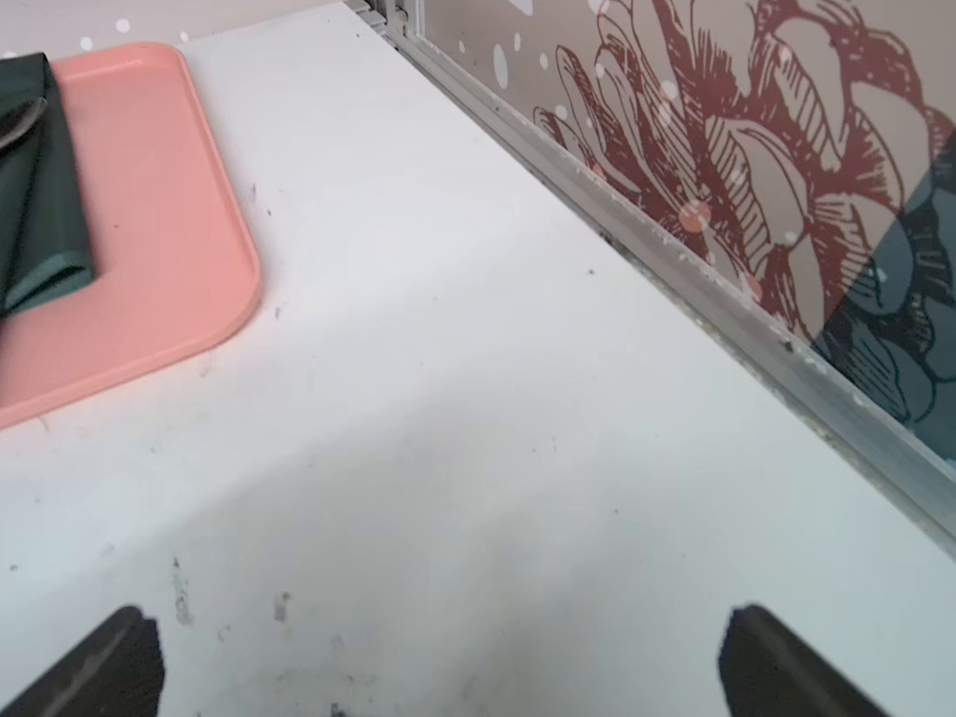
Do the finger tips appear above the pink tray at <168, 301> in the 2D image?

No.

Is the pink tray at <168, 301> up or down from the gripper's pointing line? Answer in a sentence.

Move the gripper down.

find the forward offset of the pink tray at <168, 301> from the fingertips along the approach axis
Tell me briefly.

17.0 cm.

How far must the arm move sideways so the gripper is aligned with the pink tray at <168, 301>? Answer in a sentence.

It's 11.9 cm left.

